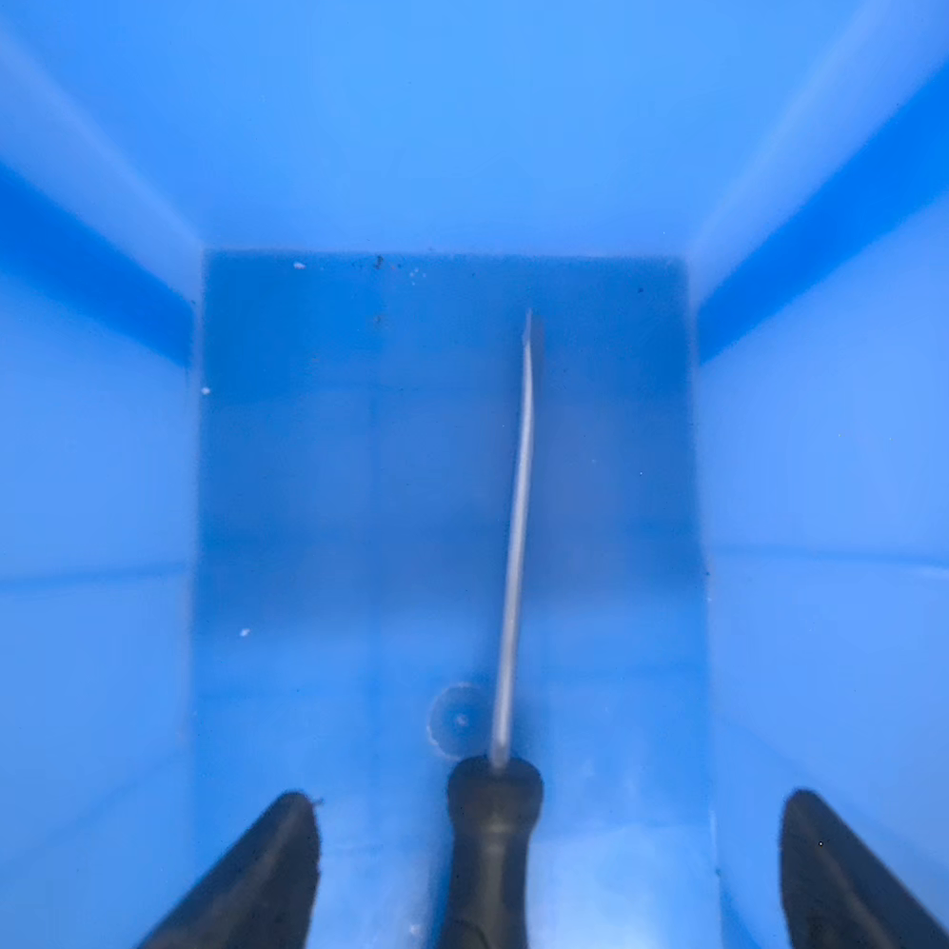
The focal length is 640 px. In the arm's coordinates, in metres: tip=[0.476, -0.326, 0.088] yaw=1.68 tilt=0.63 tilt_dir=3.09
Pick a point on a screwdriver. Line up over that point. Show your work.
Screwdriver: pixel (497, 846)
Where the gripper would land: (525, 713)
Offset right in the image ≈ -0.007 m
Offset up in the image ≈ -0.022 m
Image right, in the arm's axes = (cos(yaw), sin(yaw)) = (cos(1.68), sin(1.68)) = (-0.109, 0.994)
Image up, in the arm's axes = (-sin(yaw), cos(yaw)) = (-0.994, -0.109)
Move = offset right × image right + offset up × image up = -0.007 × (-0.109, 0.994) + (-0.022) × (-0.994, -0.109) = (0.023, -0.005) m
Target = tip + move = (0.476, -0.326) + (0.023, -0.005) = (0.499, -0.331) m
Distance to move = √(0.023² + (-0.005)²) = 0.024 m
Already lined up (within 0.02 m)? 0.024 ≥ 0.02, so no
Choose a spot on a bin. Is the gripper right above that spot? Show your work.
Bin: pixel (135, 176)
Where the gripper would land: (525, 713)
Offset right in the image ≈ -0.077 m
Offset up in the image ≈ 0.103 m
Image right, in the arm's axes = (cos(yaw), sin(yaw)) = (cos(1.68), sin(1.68)) = (-0.109, 0.994)
Image up, in the arm's axes = (-sin(yaw), cos(yaw)) = (-0.994, -0.109)
Move = offset right × image right + offset up × image up = -0.077 × (-0.109, 0.994) + 0.103 × (-0.994, -0.109) = (-0.094, -0.088) m
Target = tip + move = (0.476, -0.326) + (-0.094, -0.088) = (0.382, -0.414) m
Distance to move = √((-0.094)² + (-0.088)²) = 0.129 m
Lined up (within 0.02 m)? 0.129 ≥ 0.02, so no
